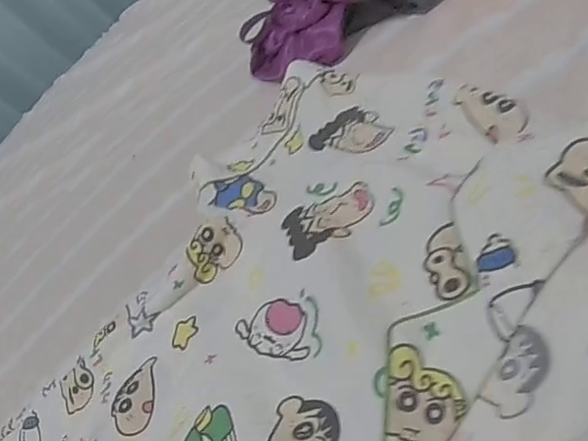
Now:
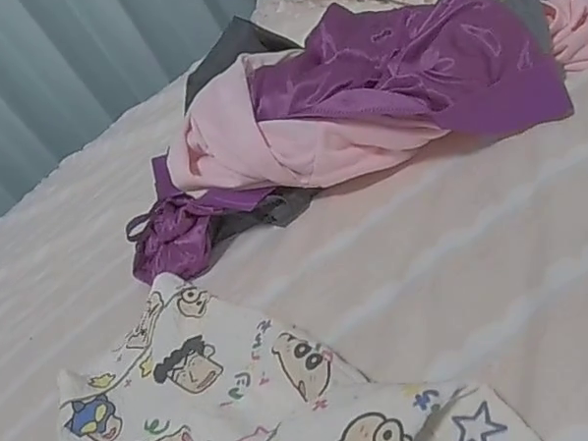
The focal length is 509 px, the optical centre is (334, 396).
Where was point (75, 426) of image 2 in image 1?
[221, 203]
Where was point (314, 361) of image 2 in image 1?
[506, 106]
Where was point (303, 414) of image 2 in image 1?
[507, 148]
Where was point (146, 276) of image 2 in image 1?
[270, 72]
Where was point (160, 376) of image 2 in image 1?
[317, 146]
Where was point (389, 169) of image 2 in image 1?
out of view
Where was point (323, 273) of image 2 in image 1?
[485, 46]
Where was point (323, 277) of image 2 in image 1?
[485, 49]
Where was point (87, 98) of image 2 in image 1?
out of view
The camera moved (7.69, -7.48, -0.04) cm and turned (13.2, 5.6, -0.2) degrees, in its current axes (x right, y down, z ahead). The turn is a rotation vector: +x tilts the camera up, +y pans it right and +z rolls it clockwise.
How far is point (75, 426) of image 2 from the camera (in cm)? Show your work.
Same point in image 1: (221, 203)
Lens distortion: too large to triangulate
Depth by eye ≈ 34.5 cm
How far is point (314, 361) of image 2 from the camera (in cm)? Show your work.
Same point in image 1: (506, 106)
Lens distortion: too large to triangulate
Depth by eye ≈ 27.5 cm
